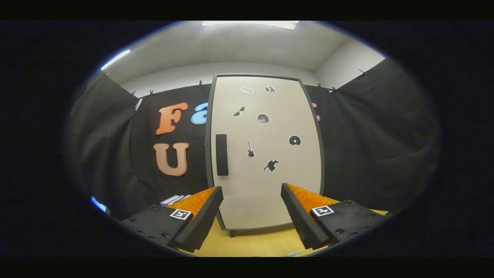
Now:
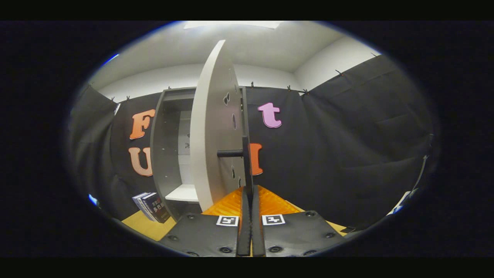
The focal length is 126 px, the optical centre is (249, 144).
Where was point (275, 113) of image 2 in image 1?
[314, 108]
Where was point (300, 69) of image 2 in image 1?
[320, 69]
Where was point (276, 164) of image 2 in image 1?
hidden
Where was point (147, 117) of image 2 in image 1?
[178, 110]
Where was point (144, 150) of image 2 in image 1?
[174, 145]
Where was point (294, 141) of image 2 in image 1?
[332, 136]
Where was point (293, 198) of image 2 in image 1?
[332, 194]
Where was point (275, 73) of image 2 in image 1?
[297, 72]
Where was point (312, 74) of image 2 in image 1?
[333, 73]
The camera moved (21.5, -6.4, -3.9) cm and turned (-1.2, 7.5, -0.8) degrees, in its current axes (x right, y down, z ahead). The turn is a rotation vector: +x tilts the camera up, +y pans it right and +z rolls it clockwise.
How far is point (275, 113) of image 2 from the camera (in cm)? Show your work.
In image 1: (314, 108)
Lens distortion: too large to triangulate
Depth by eye ≈ 111.7 cm
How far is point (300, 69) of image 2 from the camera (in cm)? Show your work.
In image 1: (320, 69)
Lens distortion: too large to triangulate
Depth by eye ≈ 235.6 cm
